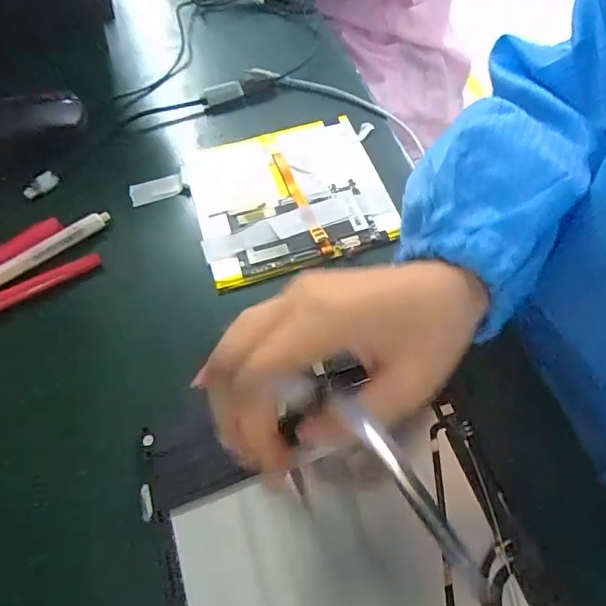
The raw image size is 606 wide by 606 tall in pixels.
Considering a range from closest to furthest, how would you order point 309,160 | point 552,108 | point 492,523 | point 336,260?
point 492,523 → point 552,108 → point 336,260 → point 309,160

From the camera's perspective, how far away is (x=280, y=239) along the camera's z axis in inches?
13.09

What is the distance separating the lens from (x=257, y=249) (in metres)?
0.331

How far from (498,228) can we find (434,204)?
3.4 centimetres

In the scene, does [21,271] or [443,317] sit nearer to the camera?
[443,317]

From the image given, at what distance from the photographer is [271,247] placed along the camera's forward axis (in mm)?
331

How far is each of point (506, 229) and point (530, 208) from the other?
14 mm

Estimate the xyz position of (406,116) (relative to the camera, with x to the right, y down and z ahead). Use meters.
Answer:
(0.177, -0.316, 0.832)

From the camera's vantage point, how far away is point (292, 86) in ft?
1.370

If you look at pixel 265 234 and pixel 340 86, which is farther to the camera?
pixel 340 86

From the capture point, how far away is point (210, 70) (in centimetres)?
44.3

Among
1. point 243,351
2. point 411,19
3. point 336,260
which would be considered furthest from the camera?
point 411,19

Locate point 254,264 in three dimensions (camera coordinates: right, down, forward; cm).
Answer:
(-2.9, -2.5, 32.7)

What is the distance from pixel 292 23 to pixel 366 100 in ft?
0.446

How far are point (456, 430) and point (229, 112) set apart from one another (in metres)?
0.302

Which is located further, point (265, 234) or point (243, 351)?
point (265, 234)

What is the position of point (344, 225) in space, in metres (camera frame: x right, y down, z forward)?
(0.029, -0.052, 0.335)

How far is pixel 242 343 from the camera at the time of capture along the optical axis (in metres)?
0.197

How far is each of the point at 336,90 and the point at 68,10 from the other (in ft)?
0.809

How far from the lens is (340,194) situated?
0.349m

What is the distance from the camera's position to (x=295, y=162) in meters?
0.369

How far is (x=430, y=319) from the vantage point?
196 millimetres

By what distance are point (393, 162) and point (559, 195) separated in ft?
0.596
